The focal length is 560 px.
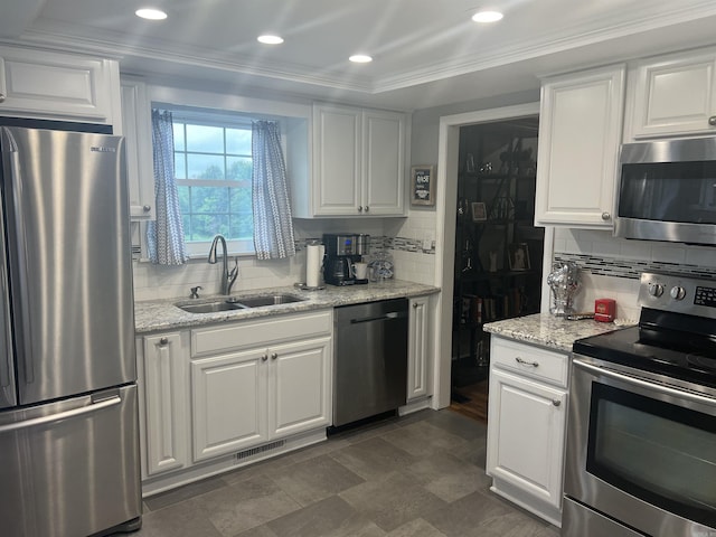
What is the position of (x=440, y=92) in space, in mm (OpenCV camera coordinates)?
(503, -1078, 3408)

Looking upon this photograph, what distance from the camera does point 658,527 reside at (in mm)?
2168

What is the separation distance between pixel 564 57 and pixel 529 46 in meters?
0.17

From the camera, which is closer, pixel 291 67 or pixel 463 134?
pixel 291 67

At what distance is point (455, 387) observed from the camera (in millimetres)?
4457

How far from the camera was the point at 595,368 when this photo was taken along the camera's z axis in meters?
2.34

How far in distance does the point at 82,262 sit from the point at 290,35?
4.44 feet

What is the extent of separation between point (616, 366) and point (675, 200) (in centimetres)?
73

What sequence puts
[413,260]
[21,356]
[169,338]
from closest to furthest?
1. [21,356]
2. [169,338]
3. [413,260]

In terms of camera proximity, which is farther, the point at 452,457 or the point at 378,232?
the point at 378,232

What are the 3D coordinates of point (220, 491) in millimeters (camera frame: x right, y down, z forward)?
(-725, 1181, 2947)

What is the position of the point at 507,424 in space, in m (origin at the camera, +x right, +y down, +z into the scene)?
(0.75, 0.79, 2.80)

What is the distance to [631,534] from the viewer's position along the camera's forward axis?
2.26m

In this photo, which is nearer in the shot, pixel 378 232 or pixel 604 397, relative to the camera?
pixel 604 397

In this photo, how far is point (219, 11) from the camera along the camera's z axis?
2248 millimetres

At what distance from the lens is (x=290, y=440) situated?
134 inches

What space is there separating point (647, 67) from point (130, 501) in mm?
3055

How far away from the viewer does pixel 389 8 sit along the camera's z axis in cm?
221

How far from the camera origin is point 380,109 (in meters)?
3.97

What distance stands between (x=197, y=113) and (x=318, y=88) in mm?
777

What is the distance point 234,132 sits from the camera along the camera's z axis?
3701 millimetres

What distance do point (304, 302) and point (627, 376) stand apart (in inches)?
71.4

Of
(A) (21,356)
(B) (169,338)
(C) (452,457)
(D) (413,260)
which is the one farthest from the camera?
(D) (413,260)
